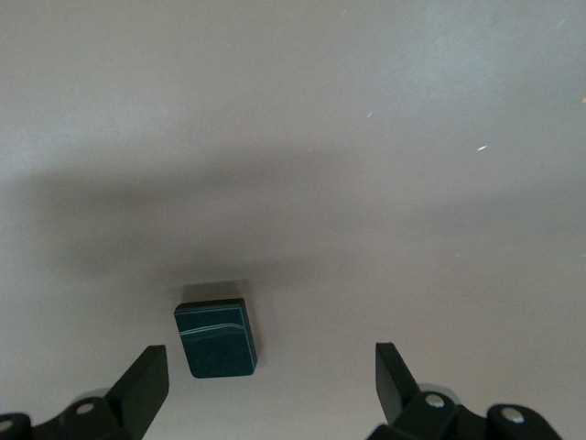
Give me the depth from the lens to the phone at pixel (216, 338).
The depth is 36.1 centimetres.

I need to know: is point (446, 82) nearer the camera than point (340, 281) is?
Yes

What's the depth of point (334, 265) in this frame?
Roughly 34.3 centimetres.

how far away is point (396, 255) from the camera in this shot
33.3 centimetres or so.

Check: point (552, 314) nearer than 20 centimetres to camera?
No

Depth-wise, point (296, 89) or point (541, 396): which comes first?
Point (296, 89) is in front.

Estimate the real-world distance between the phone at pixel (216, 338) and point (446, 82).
Approximately 31.9 centimetres.

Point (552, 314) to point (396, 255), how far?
approx 16.0 centimetres

